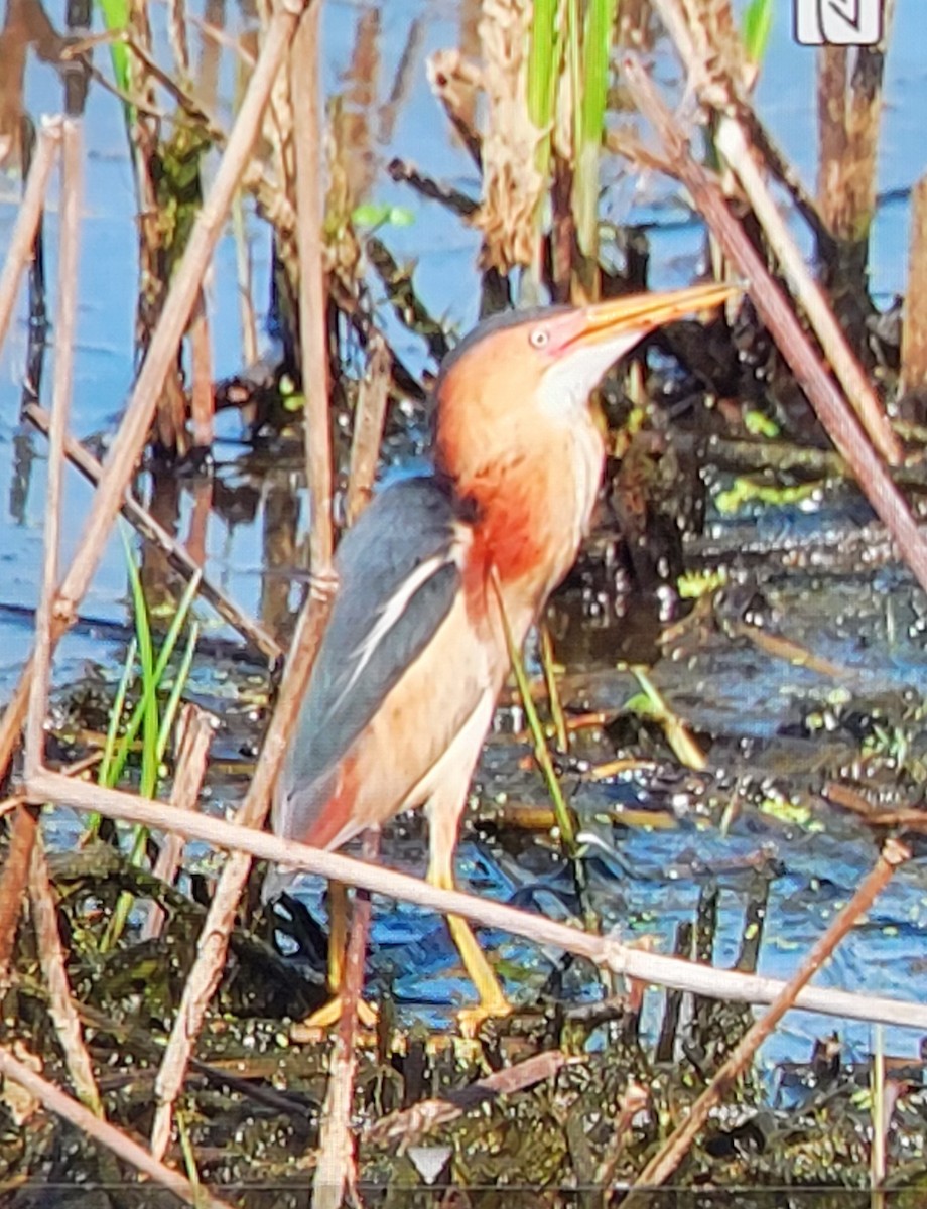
The range from the camera to the green grass blade at (146, 678) is 951 mm.
Physically, the thin twig at (54, 436) is about 190 mm in length.
The width of the green grass blade at (146, 678) is 4 mm.
The straight-line distance between the thin twig at (54, 436) and the green grass blade at (146, 678) is 87 mm.
